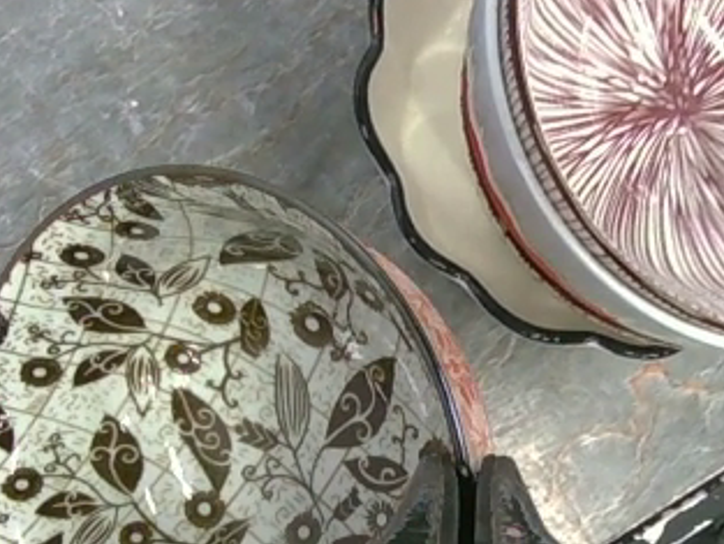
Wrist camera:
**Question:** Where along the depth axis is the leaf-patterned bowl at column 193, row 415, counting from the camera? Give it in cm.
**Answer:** Its depth is about 19.7cm.

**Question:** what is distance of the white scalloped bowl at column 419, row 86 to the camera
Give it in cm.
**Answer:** About 24.1cm.

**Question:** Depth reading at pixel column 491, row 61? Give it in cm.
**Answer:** Somewhere near 16.0cm.

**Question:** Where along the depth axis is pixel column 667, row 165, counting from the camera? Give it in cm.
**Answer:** Maybe 20.5cm.

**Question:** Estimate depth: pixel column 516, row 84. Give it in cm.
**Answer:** Close to 15.4cm.

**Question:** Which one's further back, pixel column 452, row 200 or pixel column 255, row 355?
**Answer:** That would be pixel column 452, row 200.

